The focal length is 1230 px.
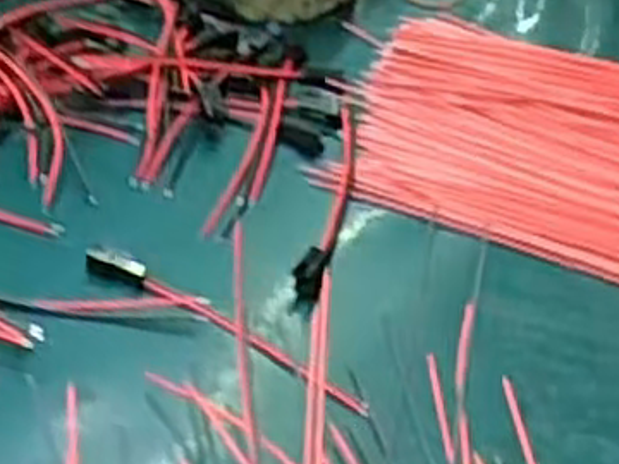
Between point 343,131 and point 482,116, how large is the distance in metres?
0.054

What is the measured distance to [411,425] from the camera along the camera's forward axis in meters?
0.349

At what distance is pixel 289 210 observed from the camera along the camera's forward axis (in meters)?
0.426

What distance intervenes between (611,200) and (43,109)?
20.5cm

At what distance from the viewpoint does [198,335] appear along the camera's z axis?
1.221 ft

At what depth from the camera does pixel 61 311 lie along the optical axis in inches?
14.83

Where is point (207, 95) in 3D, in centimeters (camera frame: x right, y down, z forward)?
(-3.8, -5.1, 45.9)

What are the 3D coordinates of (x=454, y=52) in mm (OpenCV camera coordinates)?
(59, -72, 494)

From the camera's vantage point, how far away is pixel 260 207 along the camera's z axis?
1.395ft

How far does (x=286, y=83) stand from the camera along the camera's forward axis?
0.478m

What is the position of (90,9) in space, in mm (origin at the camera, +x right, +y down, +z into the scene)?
(-93, -95, 527)

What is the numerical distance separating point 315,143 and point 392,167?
30 mm

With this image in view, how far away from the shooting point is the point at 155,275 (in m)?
0.390

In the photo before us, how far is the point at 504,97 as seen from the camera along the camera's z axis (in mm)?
471

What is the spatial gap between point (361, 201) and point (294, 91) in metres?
0.066

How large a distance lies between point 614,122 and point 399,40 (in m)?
0.092

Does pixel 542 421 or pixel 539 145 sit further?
pixel 539 145

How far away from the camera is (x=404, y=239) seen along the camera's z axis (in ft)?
1.364
